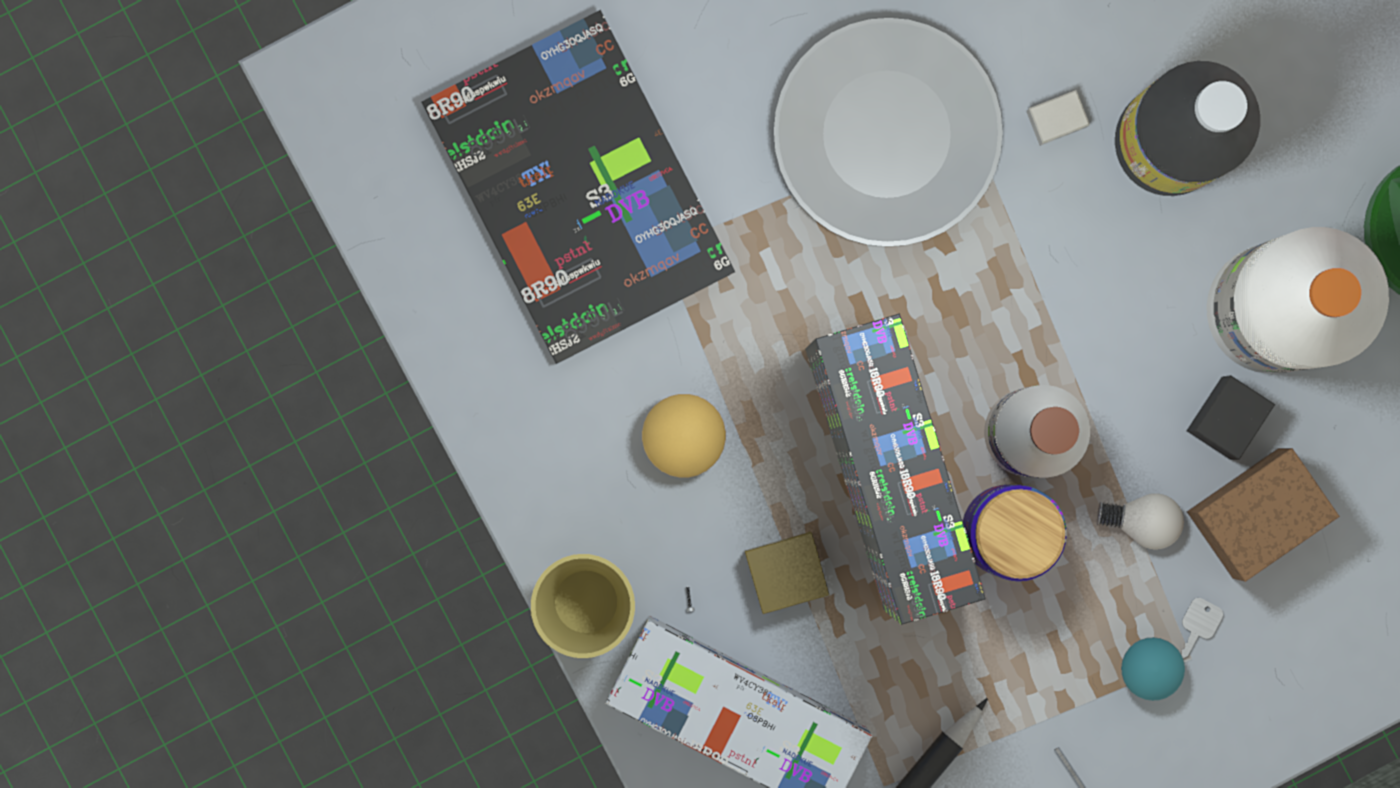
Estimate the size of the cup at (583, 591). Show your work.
True size ≈ 7.0 cm
Endpoints: (583, 554), (583, 657)
Size in the image = 657 − 554 = 103 px
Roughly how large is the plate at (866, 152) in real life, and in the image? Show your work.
True size ≈ 15.3 cm
Endpoints: (808, 212), (968, 51)
Size in the image = √((968 − 808)² + (212 − 51)²) = 227 px
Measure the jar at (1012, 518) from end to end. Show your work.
True size ≈ 6.4 cm
Endpoints: (1002, 485), (1031, 579)
Size in the image = √((1031 − 1002)² + (579 − 485)²) = 98 px
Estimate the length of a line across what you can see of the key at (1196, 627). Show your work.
True size ≈ 4.0 cm
Endpoints: (1183, 656), (1209, 603)
Size in the image = √((1209 − 1183)² + (656 − 603)²) = 59 px
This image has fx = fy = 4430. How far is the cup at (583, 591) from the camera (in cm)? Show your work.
Depth = focal length × true size ÷ size in the image = 4430 × 7.0 ÷ 103 = 301.1 cm
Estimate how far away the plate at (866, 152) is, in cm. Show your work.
Depth = focal length × true size ÷ size in the image = 4430 × 15.3 ÷ 227 = 298.6 cm
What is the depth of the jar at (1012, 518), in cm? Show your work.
Depth = focal length × true size ÷ size in the image = 4430 × 6.4 ÷ 98 = 289.3 cm
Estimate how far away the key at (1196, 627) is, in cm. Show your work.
Depth = focal length × true size ÷ size in the image = 4430 × 4.0 ÷ 59 = 300.3 cm
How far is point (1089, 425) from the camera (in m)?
2.874
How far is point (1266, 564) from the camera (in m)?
2.938
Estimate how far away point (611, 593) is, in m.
3.008
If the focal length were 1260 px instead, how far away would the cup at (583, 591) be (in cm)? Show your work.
Depth = focal length × true size ÷ size in the image = 1260 × 7.0 ÷ 103 = 85.6 cm
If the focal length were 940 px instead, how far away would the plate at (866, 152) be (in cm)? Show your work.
Depth = focal length × true size ÷ size in the image = 940 × 15.3 ÷ 227 = 63.4 cm
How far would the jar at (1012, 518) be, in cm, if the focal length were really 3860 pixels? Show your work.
Depth = focal length × true size ÷ size in the image = 3860 × 6.4 ÷ 98 = 252.1 cm
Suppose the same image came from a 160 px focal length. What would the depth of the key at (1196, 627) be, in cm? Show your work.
Depth = focal length × true size ÷ size in the image = 160 × 4.0 ÷ 59 = 10.8 cm
